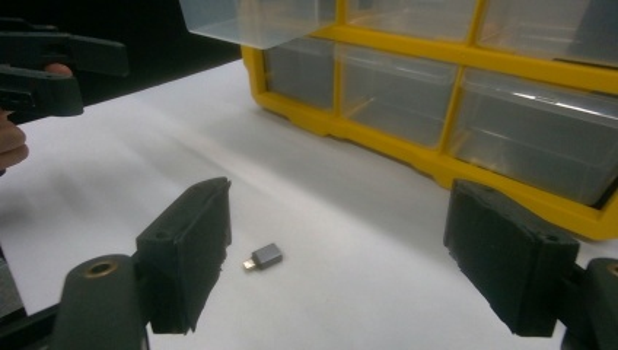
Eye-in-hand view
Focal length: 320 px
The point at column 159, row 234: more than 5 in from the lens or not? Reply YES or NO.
NO
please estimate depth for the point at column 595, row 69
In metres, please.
0.191
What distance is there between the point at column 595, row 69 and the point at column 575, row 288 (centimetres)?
19.6
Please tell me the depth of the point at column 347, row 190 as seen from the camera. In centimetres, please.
29.5
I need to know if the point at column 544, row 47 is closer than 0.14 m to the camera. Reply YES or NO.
NO
